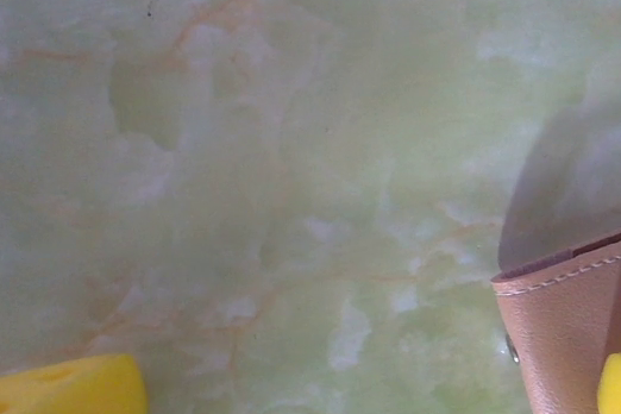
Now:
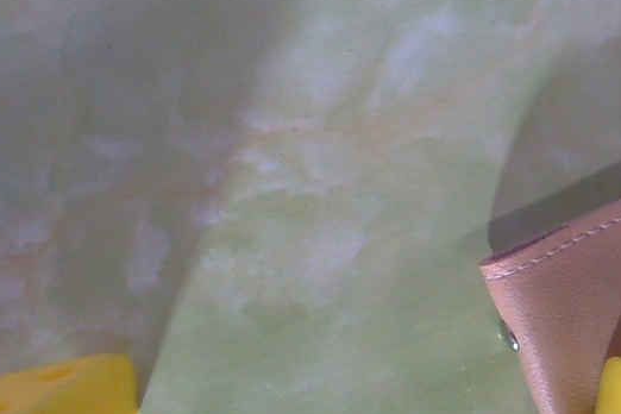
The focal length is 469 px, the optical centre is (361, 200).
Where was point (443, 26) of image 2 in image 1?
out of view
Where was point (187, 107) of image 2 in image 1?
[395, 195]
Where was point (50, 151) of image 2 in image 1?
[262, 227]
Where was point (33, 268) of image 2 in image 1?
[240, 342]
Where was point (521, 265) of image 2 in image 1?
moved
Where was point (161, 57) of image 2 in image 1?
[374, 144]
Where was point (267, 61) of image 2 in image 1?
[470, 157]
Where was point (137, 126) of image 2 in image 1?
[347, 210]
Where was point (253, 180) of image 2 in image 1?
[452, 269]
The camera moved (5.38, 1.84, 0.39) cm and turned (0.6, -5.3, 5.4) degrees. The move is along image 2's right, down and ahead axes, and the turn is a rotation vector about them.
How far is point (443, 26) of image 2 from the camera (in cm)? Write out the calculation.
In image 1: out of view, so can't triangulate
Estimated depth ≈ 10.2 cm
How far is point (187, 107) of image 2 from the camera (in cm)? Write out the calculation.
In image 1: (395, 195)
Lens distortion: small
Without the rotation = (395, 195) rotated by (-0.6, 5.3, -5.4) degrees = (439, 195)
Shift in x = 439 − 187 = 252 px
Pixels from centre = 439 − 361 = 78 px
Depth = (focal length × move right − pixels from centre × move ahead) / shift = (469 × 5.38 − 78 × 0.39) / 252 = (2523.22 − 30.42) / 252 = 2492.8 / 252 = 9.9 cm
